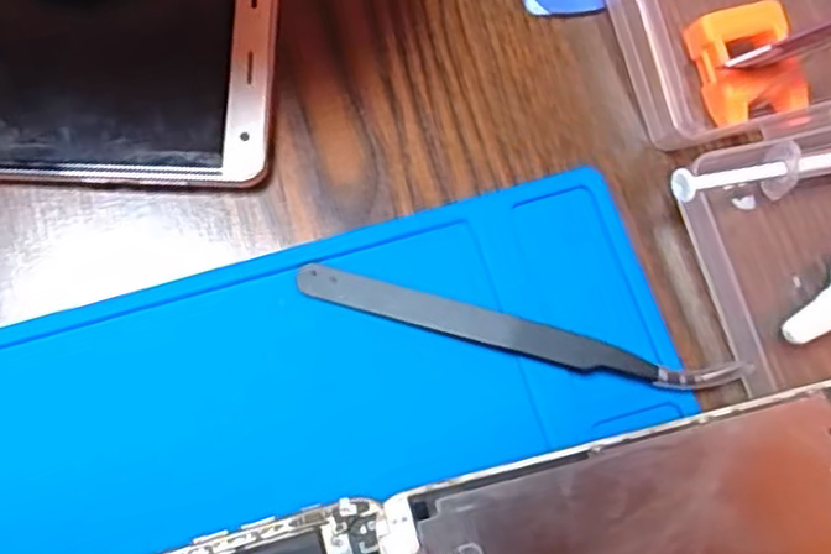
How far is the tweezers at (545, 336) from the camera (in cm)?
22.5
